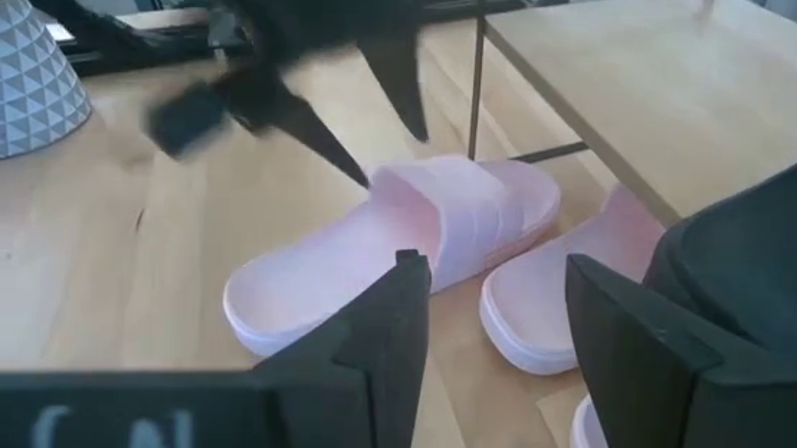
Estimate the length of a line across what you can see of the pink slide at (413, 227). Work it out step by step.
True size ≈ 25.5 cm
Opposite edges: (223, 300), (549, 176)
Apparent size = sqrt((549 - 223)^2 + (300 - 176)^2) = 349 px
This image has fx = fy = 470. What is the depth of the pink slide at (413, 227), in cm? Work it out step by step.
Distance = focal length * true size / apparent size = 470 * 25.5 / 349 = 34.3 cm
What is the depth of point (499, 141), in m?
0.451
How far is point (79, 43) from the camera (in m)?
0.560
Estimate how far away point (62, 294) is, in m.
0.327
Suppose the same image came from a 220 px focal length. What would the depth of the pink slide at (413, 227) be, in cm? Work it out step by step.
Distance = focal length * true size / apparent size = 220 * 25.5 / 349 = 16.1 cm
